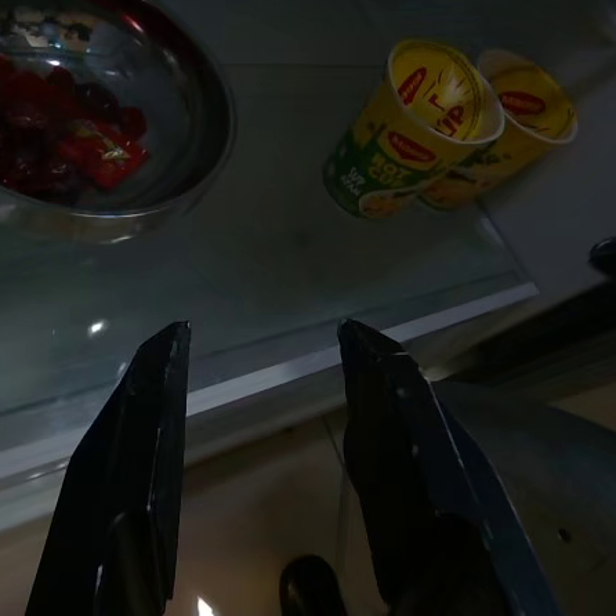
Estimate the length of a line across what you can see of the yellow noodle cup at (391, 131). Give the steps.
Actual span ≈ 13.1 cm
Edges: (324, 181), (475, 70)
Span in the image = √((475 - 324)² + (181 - 70)²) = 187 px
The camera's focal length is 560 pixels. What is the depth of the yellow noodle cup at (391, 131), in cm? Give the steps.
Depth = focal length · actual span / span in the image = 560 · 13.1 / 187 = 39.2 cm
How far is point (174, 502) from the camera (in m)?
0.08
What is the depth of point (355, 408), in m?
0.10
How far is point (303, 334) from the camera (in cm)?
39.7
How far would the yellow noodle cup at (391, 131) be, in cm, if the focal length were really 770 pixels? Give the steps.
Depth = focal length · actual span / span in the image = 770 · 13.1 / 187 = 53.9 cm
